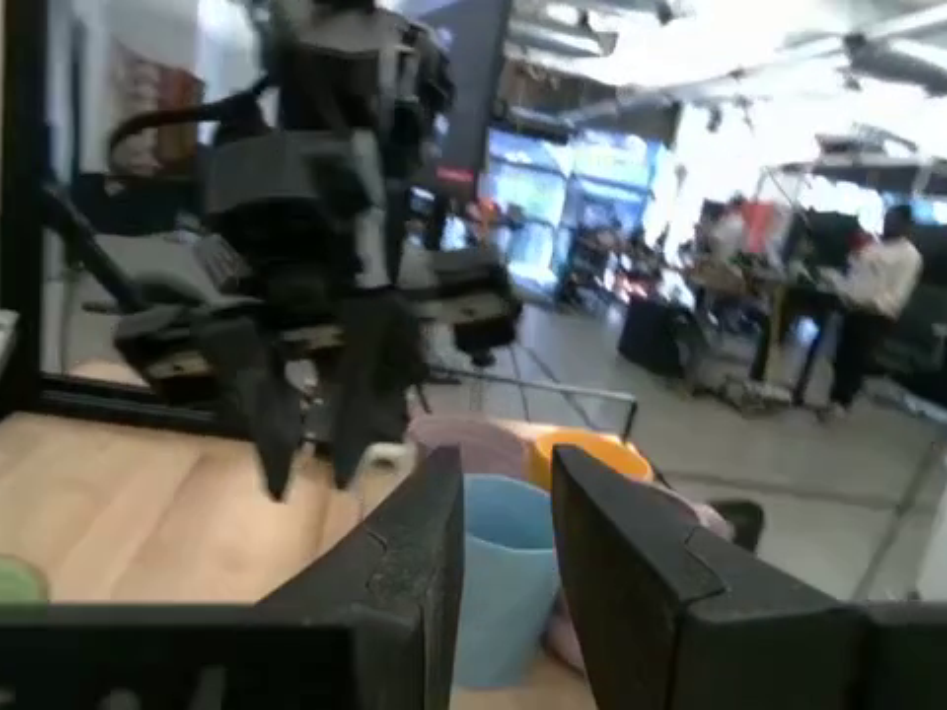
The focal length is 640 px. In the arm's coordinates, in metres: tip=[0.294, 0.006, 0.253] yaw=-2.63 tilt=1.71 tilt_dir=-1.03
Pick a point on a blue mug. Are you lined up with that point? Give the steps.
Blue mug: pixel (511, 565)
Where the gripper would land if it went straight down: below the image
Gap right in the image ≈ 0.048 m
Gap up in the image ≈ 0.204 m
Image right, in the arm's axes = (cos(yaw), sin(yaw)) = (cos(-2.63), sin(-2.63)) = (-0.872, -0.490)
Image up, in the arm's axes = (-sin(yaw), cos(yaw)) = (0.490, -0.872)
Move = gap right × image right + gap up × image up = 0.048 × (-0.872, -0.490) + 0.204 × (0.490, -0.872) = (0.058, -0.201) m
Goal = tip + move = (0.294, 0.006) + (0.058, -0.201) = (0.352, -0.195) m
Distance to move = √(0.058² + (-0.201)²) = 0.209 m
Lined up (within 0.02 m)? 0.209 ≥ 0.02, so no
